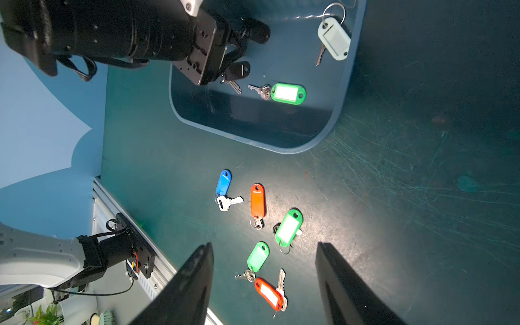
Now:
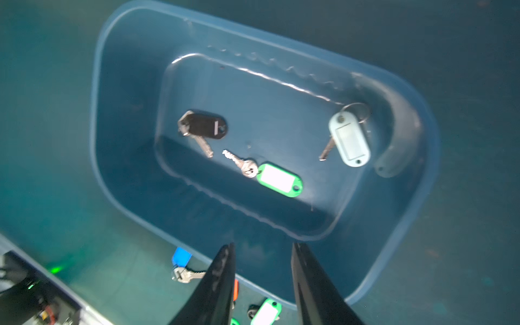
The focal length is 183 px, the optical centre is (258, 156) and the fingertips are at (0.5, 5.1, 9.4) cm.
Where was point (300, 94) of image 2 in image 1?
[295, 23]
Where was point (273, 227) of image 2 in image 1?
[288, 133]
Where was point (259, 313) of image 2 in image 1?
[282, 227]
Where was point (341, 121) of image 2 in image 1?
[325, 27]
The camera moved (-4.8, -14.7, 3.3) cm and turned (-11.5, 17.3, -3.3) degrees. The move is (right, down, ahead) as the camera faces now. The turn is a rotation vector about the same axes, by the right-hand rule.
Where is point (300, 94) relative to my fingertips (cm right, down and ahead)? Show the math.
Match in image 1: (295, 23)
Lens distortion: small, but non-square pixels can throw off triangulation
Estimated depth ≈ 16.9 cm
Right of the camera ≈ 3.8 cm
Down from the camera ≈ -5.4 cm
From the fingertips = (right, down, depth) - fingertips = (3.8, -5.4, 16.9) - (0.5, 5.1, 9.4) = (3.3, -10.5, 7.5) cm
Between the fingers? no
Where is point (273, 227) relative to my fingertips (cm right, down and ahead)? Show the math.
Match in image 1: (288, 133)
Lens distortion: small
Corrected for the turn = (288, 133) rotated by (11.5, -17.3, 3.3) degrees = (235, 94)
Shift in y = 94 - 227 = -133 px
Pixels from centre = 94 - 156 = -62 px
Depth = (focal length × move down - pixels from centre × move ahead) / shift = (183 × (-14.7) - (-62) × 3.3) / (-133) = (-2690.1 - (-204.6)) / (-133) = -2485.5 / (-133) = 18.7 cm
Right of the camera ≈ 1.4 cm
Down from the camera ≈ 6.8 cm
From the fingertips = (right, down, depth) - fingertips = (1.4, 6.8, 18.7) - (0.5, 5.1, 9.4) = (0.9, 1.7, 9.3) cm
Between the fingers? no
